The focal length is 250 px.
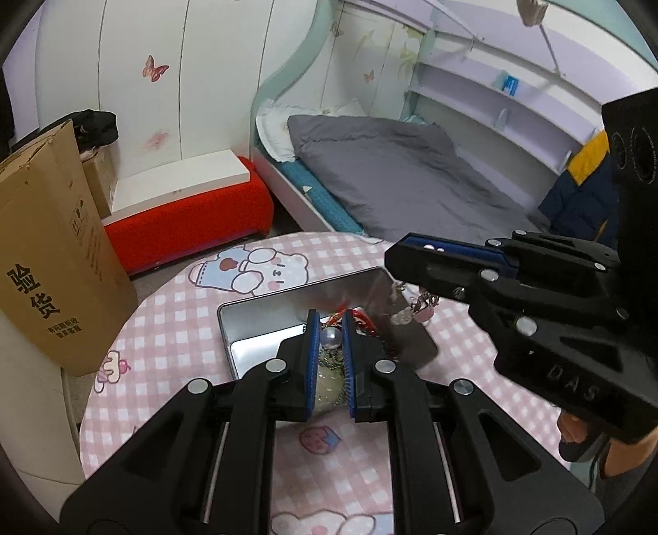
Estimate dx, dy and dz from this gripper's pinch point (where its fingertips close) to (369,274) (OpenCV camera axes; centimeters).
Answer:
(3.4, -1.7, 9.0)

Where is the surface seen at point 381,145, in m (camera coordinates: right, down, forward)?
(0.243, -0.523, 1.141)

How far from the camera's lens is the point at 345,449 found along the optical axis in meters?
0.161

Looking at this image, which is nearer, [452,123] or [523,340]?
[523,340]

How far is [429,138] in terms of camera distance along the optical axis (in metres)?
1.344

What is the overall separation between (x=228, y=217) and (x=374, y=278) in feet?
3.204

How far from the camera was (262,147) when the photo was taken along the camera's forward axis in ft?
3.790

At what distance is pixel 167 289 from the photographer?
23.2 cm

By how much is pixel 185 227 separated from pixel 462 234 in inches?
41.82

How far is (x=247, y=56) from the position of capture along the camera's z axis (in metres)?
0.881

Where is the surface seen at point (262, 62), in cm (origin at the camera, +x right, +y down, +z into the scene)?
(-33.1, -92.0, 94.2)

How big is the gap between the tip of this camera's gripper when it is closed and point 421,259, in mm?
57

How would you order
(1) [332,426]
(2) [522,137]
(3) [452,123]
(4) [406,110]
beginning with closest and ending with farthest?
1. (1) [332,426]
2. (2) [522,137]
3. (3) [452,123]
4. (4) [406,110]

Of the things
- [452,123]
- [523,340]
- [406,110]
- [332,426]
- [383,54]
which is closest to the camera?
[523,340]

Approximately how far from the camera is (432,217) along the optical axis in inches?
32.16

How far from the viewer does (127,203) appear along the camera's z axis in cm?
76.8

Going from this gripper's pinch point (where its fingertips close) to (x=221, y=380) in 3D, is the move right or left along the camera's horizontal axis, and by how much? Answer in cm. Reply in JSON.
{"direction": "left", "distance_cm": 9.3}

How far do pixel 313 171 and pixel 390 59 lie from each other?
3.509 ft

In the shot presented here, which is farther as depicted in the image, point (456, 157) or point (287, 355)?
point (456, 157)

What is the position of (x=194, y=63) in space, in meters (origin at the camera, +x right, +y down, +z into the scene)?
(-0.599, -0.835, 0.765)

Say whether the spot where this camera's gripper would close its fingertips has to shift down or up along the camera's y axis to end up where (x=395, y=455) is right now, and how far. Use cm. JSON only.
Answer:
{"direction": "down", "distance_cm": 1.7}

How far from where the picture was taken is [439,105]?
1465 mm

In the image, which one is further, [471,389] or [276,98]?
[276,98]

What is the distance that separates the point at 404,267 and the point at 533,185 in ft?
5.113

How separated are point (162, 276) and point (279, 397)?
1.198 m

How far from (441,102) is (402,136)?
529 millimetres

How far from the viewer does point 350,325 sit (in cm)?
10.5
